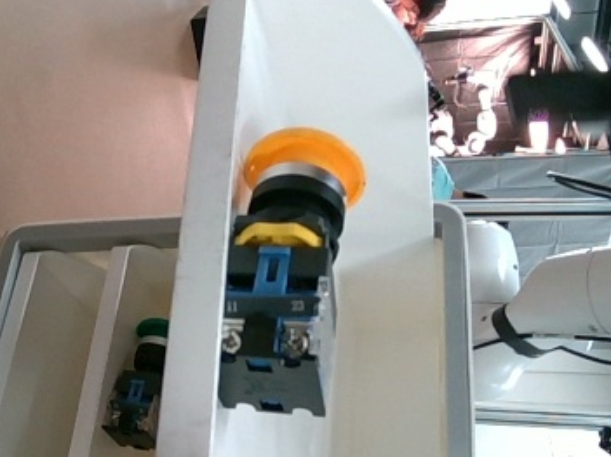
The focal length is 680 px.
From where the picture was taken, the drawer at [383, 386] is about 34.4 centimeters away.
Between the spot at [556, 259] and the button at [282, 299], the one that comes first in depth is the button at [282, 299].
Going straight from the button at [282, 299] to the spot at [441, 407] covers 17.5 centimeters.
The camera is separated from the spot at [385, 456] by 32.7 centimeters.
